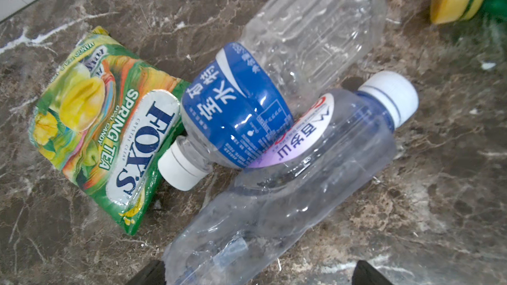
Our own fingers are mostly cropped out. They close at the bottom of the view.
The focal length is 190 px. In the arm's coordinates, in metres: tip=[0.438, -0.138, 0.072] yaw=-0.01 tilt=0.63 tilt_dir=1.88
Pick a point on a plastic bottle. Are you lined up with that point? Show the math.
Plastic bottle: at (308, 34)
Spot straight below the gripper: (273, 241)
Offset right in the image ≈ 0.029 m
Offset up in the image ≈ 0.114 m
Image right, in the arm's axes = (cos(yaw), sin(yaw)) = (cos(-0.01), sin(-0.01)) = (1.000, -0.010)
Image up, in the arm's axes = (-sin(yaw), cos(yaw)) = (0.010, 1.000)
Move = offset right * image right + offset up * image up = 0.029 * (1.000, -0.010) + 0.114 * (0.010, 1.000) = (0.030, 0.114) m
Goal = tip + move = (0.438, -0.138) + (0.030, 0.114) = (0.468, -0.024) m
Distance to move = sqrt(0.030^2 + 0.114^2) = 0.118 m
Lined up (within 0.02 m)? 0.118 >= 0.02, so no
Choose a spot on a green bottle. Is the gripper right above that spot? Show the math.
Green bottle: at (451, 7)
Spot straight below the gripper: (273, 241)
Offset right in the image ≈ 0.119 m
Offset up in the image ≈ 0.144 m
Image right, in the arm's axes = (cos(yaw), sin(yaw)) = (cos(-0.01), sin(-0.01)) = (1.000, -0.010)
Image up, in the arm's axes = (-sin(yaw), cos(yaw)) = (0.010, 1.000)
Move = offset right * image right + offset up * image up = 0.119 * (1.000, -0.010) + 0.144 * (0.010, 1.000) = (0.120, 0.143) m
Goal = tip + move = (0.438, -0.138) + (0.120, 0.143) = (0.558, 0.005) m
Distance to move = sqrt(0.120^2 + 0.143^2) = 0.187 m
Lined up (within 0.02 m)? 0.187 >= 0.02, so no
